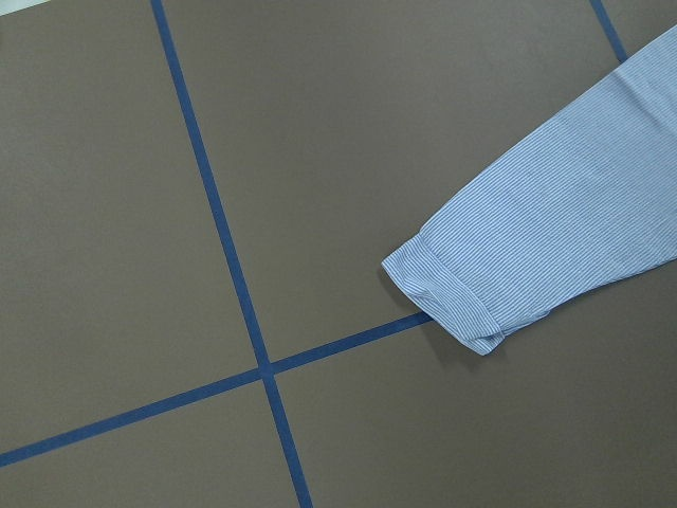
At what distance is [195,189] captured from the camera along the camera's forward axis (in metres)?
0.43

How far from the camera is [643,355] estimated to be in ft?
1.35

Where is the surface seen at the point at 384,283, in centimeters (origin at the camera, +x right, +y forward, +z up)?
(3.9, 42.1, -2.2)

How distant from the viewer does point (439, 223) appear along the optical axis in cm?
42.6

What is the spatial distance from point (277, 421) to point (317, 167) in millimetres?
220

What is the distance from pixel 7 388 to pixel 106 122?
0.24 m

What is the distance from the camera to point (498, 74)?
1.491 ft

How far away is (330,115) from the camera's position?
1.468 feet

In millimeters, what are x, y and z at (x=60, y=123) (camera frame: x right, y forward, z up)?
(-253, 446, 121)

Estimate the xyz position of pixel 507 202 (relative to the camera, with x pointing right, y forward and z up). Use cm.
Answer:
(14.7, 43.1, 4.8)

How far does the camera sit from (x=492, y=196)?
43.2 cm

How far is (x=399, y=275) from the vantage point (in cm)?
41.2

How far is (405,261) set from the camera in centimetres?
41.8

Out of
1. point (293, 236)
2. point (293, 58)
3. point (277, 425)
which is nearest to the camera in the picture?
point (277, 425)

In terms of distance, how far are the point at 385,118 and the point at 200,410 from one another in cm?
29.9

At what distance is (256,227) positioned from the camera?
1.410ft

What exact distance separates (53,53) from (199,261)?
24.6 centimetres

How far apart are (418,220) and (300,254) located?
107mm

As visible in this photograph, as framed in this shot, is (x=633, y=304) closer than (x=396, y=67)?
Yes

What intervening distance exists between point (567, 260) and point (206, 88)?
0.36m

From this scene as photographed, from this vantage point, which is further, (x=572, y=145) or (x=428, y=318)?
(x=572, y=145)

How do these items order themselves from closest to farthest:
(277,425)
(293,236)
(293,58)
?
(277,425), (293,236), (293,58)
